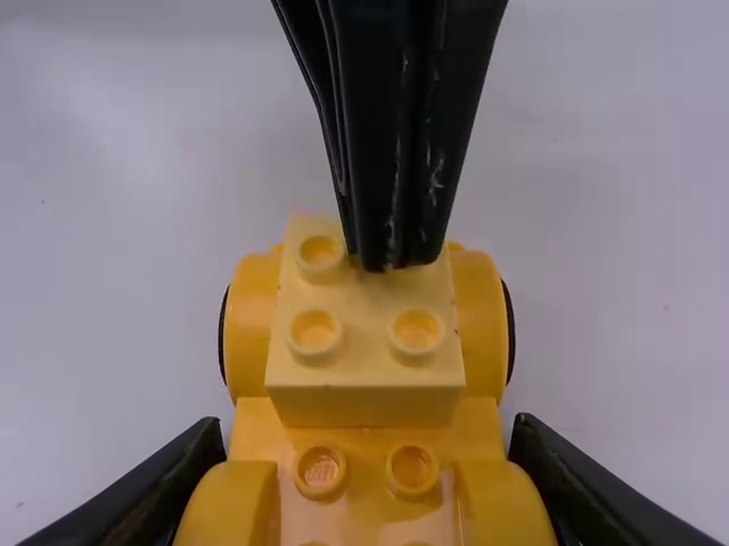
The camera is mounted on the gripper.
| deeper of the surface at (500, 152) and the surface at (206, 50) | the surface at (206, 50) |
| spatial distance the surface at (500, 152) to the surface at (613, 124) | 0.048 m |
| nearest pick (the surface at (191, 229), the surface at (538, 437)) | the surface at (538, 437) |
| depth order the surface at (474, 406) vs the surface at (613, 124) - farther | the surface at (613, 124) |
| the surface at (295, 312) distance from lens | 0.077 m |
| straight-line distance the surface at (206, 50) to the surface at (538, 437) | 0.213 m |
